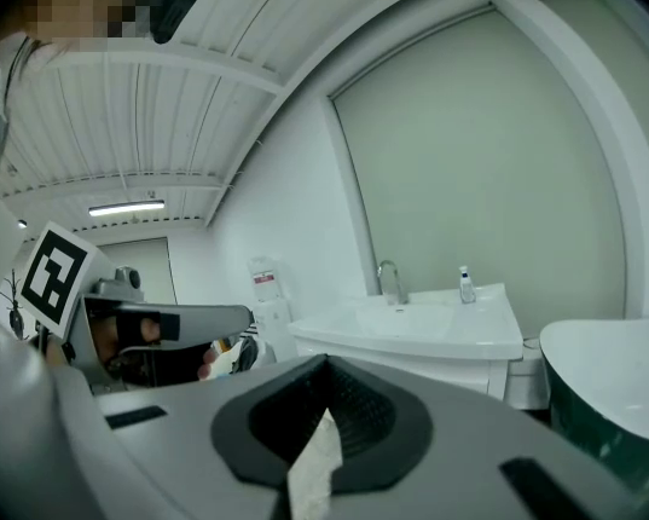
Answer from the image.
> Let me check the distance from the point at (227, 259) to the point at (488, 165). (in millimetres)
3453
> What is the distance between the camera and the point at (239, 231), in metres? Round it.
2.46
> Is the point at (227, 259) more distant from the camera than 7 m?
No.
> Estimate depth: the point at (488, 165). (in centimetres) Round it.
68
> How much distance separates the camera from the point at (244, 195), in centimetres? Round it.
223
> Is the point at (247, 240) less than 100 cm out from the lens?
No.
